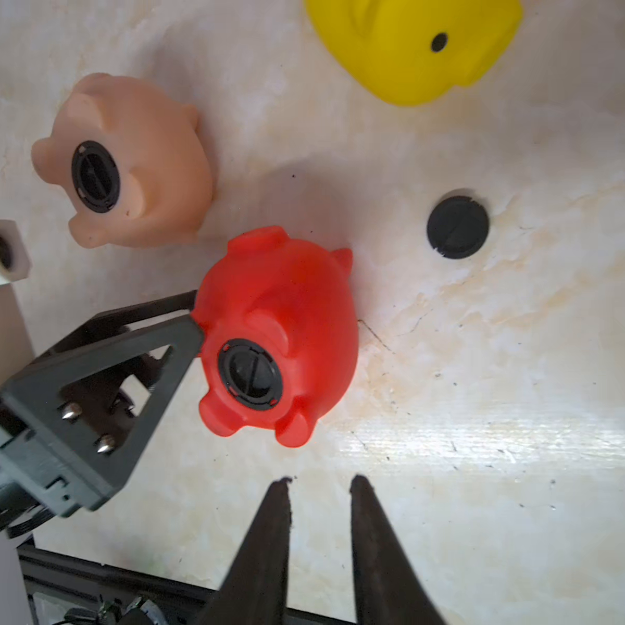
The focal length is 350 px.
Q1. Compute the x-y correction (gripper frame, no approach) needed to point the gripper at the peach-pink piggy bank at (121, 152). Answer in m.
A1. 0.131 to the left, then 0.066 up

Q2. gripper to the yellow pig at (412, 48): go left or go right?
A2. right

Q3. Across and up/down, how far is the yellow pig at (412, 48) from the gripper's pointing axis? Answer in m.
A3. 0.042 to the right, then 0.113 up

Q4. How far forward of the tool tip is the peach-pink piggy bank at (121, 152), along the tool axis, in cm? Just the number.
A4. 18.2

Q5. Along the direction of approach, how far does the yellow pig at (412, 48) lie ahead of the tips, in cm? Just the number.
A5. 13.0

